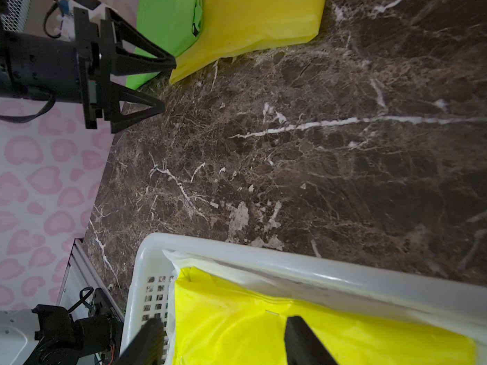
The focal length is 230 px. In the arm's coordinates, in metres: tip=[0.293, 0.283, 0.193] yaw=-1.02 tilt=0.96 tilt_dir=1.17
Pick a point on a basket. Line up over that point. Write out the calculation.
Basket: pixel (457, 301)
Going straight down, the gripper lands at: (311, 304)
Error right in the picture ≈ 0.077 m
Error up in the picture ≈ 0.011 m
Picture right, in the arm's axes = (cos(yaw), sin(yaw)) = (cos(-1.02), sin(-1.02)) = (0.523, -0.852)
Picture up, in the arm's axes = (-sin(yaw), cos(yaw)) = (0.852, 0.523)
Move = error right * picture right + error up * picture up = 0.077 * (0.523, -0.852) + 0.011 * (0.852, 0.523) = (0.050, -0.060) m
Target = tip + move = (0.293, 0.283) + (0.050, -0.060) = (0.343, 0.223) m
Distance to move = sqrt(0.050^2 + (-0.060)^2) = 0.078 m
Already lined up (within 0.02 m)? 0.078 >= 0.02, so no
